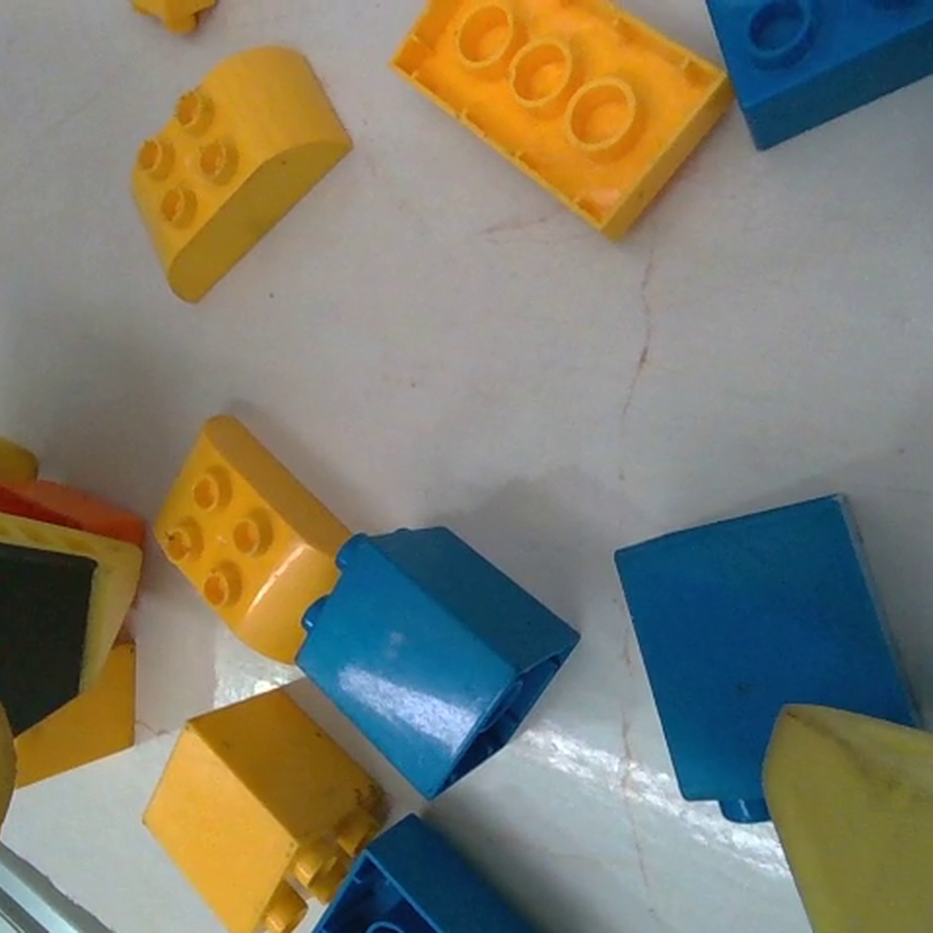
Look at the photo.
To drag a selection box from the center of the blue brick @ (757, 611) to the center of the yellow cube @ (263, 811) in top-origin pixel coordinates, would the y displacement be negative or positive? Positive
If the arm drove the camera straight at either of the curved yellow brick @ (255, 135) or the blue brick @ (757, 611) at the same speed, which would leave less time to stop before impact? The blue brick
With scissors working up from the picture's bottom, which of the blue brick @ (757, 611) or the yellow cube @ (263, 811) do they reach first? The yellow cube
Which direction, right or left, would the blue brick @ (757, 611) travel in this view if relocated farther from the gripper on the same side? Right
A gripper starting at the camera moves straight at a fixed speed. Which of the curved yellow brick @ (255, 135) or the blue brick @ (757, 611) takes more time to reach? The curved yellow brick
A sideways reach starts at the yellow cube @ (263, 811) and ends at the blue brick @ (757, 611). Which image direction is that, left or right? Right
